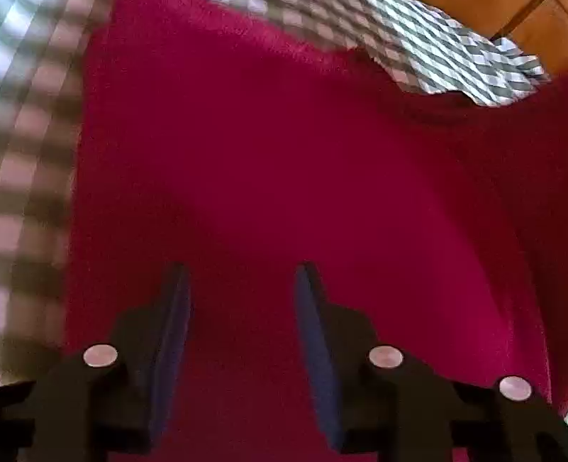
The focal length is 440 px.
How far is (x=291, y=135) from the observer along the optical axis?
0.214 m

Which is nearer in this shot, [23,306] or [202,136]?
[23,306]

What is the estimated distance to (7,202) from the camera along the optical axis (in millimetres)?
141

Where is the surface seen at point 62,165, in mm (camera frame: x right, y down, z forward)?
(-90, -25, 161)

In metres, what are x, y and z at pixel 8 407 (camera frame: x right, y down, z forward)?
(-0.050, 0.036, 0.066)

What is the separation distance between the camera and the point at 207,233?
168mm

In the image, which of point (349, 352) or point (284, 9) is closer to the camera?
point (349, 352)

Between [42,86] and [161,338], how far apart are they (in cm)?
14.7

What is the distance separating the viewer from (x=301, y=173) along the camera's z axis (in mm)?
205

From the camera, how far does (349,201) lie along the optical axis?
0.212 meters

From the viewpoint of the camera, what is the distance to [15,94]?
161 millimetres

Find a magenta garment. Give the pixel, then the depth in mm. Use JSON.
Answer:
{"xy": [311, 148], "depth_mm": 216}

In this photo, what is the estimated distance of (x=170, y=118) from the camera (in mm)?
182

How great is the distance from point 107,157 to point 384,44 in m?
0.300

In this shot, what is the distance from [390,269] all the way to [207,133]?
0.348 ft

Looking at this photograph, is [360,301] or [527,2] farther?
[527,2]

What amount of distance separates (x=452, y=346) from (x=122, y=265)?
0.155 meters

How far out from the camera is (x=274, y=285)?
0.566 feet
